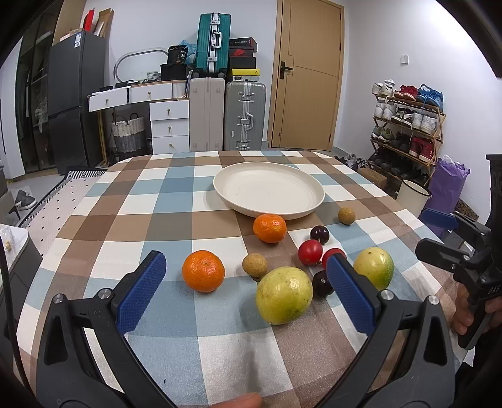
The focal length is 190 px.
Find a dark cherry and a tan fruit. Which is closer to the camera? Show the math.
Dark cherry: at (319, 233), depth ≈ 30.1 cm
Tan fruit: at (255, 265), depth ≈ 23.5 cm
Depths: 23.5 < 30.1
Closer to the camera: tan fruit
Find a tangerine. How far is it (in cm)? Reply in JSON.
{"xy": [203, 269], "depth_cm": 20.5}
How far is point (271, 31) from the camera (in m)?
1.877
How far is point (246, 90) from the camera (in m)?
1.724
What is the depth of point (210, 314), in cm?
19.3
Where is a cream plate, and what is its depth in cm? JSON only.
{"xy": [255, 189], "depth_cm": 44.2}
